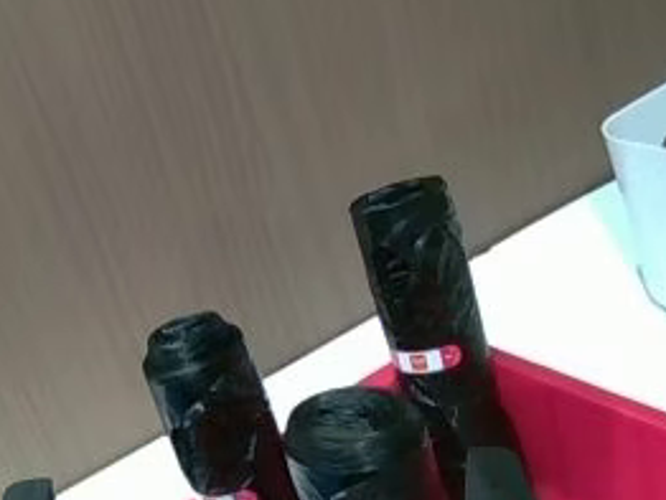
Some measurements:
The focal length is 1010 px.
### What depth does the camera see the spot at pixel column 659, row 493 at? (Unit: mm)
~443 mm

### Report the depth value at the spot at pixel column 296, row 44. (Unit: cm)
~61.5 cm

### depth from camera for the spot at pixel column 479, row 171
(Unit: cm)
~72.1 cm

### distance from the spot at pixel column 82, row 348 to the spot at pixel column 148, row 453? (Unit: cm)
~8.2 cm

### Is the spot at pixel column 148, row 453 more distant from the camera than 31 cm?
yes

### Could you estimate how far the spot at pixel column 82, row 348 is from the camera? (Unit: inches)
~23.2 in

